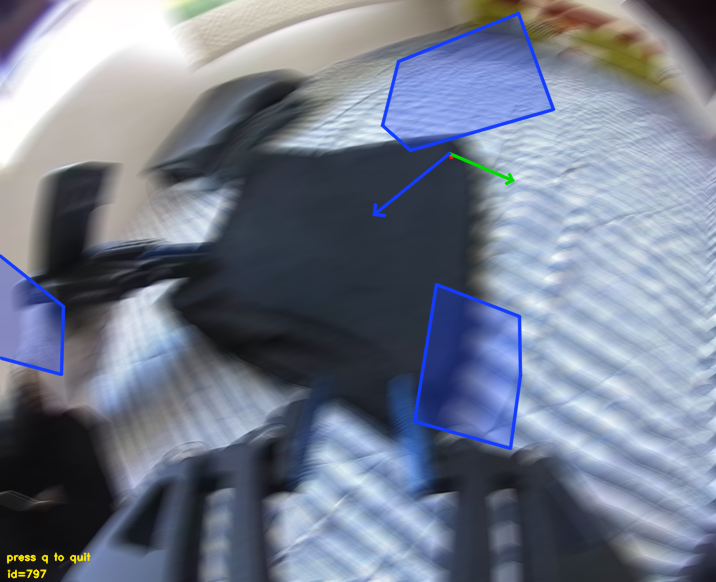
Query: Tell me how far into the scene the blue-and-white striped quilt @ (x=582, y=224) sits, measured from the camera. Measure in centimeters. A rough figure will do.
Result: 15
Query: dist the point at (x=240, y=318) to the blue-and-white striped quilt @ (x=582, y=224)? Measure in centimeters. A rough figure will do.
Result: 27
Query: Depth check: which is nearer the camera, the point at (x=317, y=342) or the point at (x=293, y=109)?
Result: point at (x=317, y=342)
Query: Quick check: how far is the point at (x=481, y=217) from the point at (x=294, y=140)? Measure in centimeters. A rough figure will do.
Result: 31
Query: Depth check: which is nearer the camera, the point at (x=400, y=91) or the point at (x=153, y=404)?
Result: point at (x=153, y=404)
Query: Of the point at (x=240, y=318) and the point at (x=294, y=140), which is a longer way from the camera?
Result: point at (x=294, y=140)
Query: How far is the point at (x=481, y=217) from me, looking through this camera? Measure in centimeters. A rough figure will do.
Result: 18
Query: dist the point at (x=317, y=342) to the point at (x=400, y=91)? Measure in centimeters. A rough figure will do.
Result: 44
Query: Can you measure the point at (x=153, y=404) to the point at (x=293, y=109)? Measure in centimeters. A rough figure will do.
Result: 48
